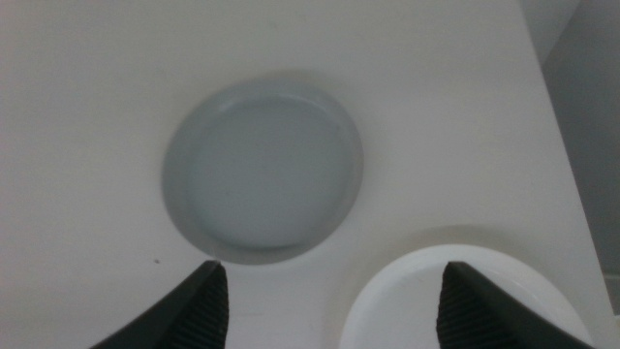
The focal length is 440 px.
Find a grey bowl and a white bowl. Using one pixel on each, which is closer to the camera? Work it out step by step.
Grey bowl: at (263, 179), depth ≈ 41.5 cm
White bowl: at (407, 305), depth ≈ 36.5 cm
Comparison: 36.5 < 41.5
Closer to the camera: white bowl
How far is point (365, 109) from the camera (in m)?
0.433
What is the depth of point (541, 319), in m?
0.086
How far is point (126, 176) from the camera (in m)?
0.426
